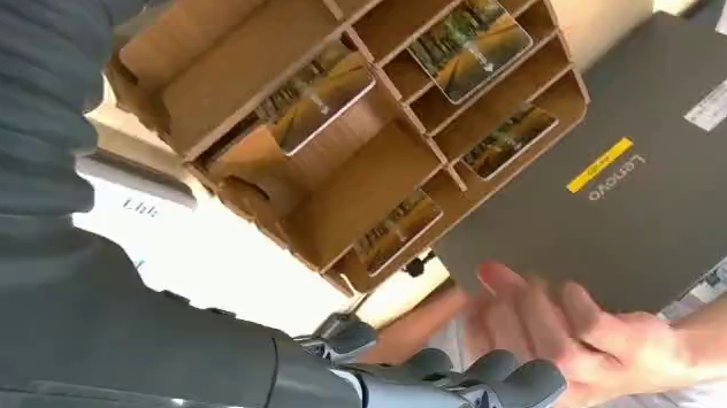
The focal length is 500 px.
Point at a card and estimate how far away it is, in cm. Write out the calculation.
Pixel: (466, 48)
Opposite edges: (431, 77), (508, 13)
Size in the image = sqrt((508 - 431)^2 + (77 - 13)^2) = 100 px
True size ≈ 5.1 cm
Distance from the camera = focal length * true size / size in the image = 500 * 5.1 / 100 = 25.5 cm
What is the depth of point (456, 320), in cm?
67.8
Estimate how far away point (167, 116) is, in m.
0.243
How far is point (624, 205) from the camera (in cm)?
42.4
